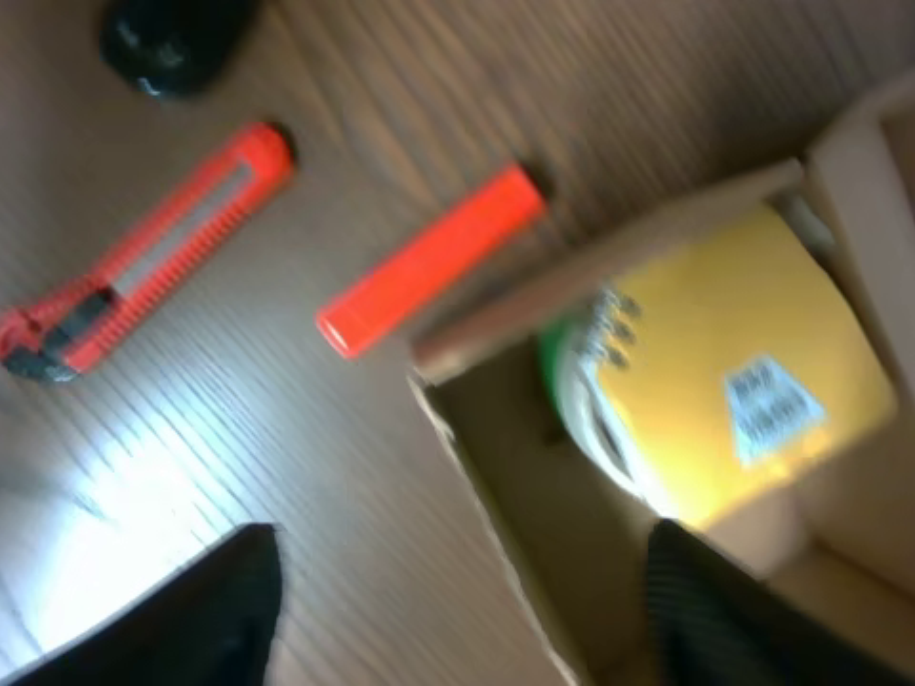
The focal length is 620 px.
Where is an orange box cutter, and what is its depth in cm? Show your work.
Position in the image: (52, 336)
Edges: (10, 369), (290, 155)
Size in pixels = √((290 - 10)² + (369 - 155)²) = 352 px
True size ≈ 14.6 cm
Depth = focal length · true size / size in pixels = 620 · 14.6 / 352 = 25.7 cm
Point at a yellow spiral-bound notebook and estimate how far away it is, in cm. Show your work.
Position in the image: (742, 387)
Edges: (608, 429), (846, 303)
Size in pixels = √((846 - 608)² + (429 - 303)²) = 269 px
True size ≈ 8.4 cm
Depth = focal length · true size / size in pixels = 620 · 8.4 / 269 = 19.4 cm
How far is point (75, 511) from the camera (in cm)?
26.9
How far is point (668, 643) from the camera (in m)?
0.085
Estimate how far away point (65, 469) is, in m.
0.267
